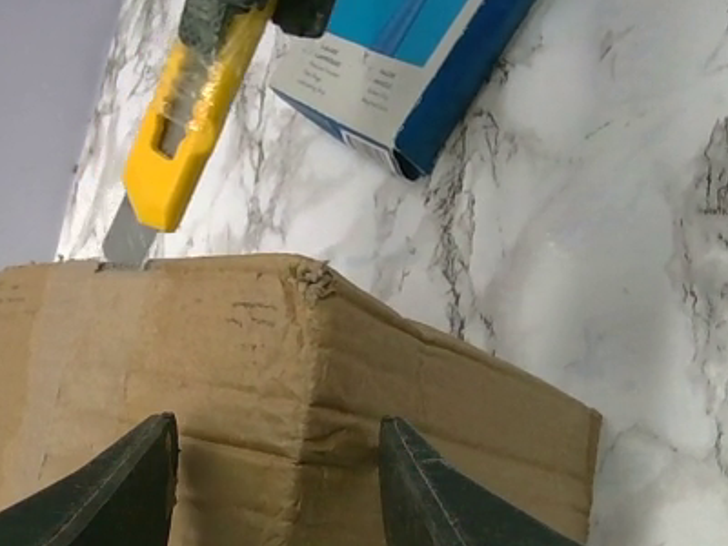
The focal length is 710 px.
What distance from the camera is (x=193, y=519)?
0.142 m

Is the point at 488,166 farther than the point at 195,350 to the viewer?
Yes

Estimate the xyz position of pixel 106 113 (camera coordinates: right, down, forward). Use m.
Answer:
(-0.220, -0.136, 0.607)

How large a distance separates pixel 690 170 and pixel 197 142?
207 mm

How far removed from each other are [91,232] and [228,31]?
1.428ft

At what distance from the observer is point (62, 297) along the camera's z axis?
19.3 cm

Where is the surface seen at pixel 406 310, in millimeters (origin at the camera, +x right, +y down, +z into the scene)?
(20, 19, 351)

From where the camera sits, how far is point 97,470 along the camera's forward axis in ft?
0.347

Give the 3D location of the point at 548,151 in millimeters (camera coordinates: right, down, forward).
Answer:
(82, -54, 334)

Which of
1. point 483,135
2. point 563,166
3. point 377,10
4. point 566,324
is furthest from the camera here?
point 377,10

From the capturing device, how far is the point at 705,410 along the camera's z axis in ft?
0.850

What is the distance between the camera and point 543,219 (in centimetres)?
32.4

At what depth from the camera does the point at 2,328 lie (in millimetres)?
209

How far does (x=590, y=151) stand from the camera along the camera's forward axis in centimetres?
32.1

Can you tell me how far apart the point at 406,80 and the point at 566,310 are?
13.7cm

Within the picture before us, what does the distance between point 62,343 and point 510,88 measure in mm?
253

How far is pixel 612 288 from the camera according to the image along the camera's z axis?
295mm

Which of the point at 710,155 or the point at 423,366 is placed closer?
the point at 423,366

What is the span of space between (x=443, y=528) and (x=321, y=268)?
75mm

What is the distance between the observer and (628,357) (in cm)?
28.1

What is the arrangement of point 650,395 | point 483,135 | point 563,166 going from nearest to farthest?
point 650,395, point 563,166, point 483,135

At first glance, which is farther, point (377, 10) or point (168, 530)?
point (377, 10)

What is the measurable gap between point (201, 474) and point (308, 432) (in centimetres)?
2.7
